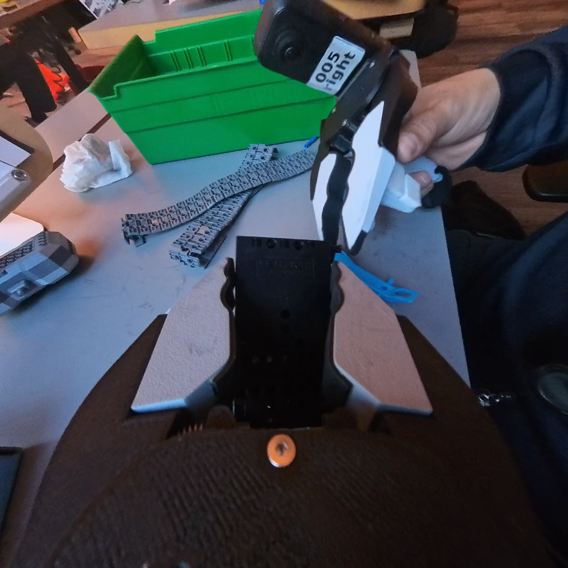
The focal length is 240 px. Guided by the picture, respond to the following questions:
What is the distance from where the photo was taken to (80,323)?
0.774 ft

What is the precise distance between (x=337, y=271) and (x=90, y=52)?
4.458 meters

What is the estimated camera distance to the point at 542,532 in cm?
18.2

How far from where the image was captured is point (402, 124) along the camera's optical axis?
0.174m

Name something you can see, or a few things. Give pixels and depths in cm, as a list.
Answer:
- grey table (92, 322): 23.4 cm
- crumpled white tissue (92, 163): 33.8 cm
- black rectangular block (281, 322): 13.1 cm
- green bin (199, 101): 29.7 cm

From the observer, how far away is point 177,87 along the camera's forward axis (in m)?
0.282

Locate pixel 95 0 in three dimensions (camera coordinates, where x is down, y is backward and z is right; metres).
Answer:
(-2.584, -2.171, -1.719)

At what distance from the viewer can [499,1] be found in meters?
2.232

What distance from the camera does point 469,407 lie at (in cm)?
6.2

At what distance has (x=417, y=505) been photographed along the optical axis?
4.3cm

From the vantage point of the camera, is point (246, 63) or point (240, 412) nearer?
point (240, 412)

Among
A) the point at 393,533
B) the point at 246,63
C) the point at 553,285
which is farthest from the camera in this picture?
the point at 246,63

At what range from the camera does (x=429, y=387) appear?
0.066 metres

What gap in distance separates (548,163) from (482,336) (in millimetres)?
190

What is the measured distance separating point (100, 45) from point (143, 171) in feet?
1.612

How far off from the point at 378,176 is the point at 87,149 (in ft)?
1.350

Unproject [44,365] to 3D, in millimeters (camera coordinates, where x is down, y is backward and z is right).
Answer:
(74, -217, -218)

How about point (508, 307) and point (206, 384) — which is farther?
point (508, 307)
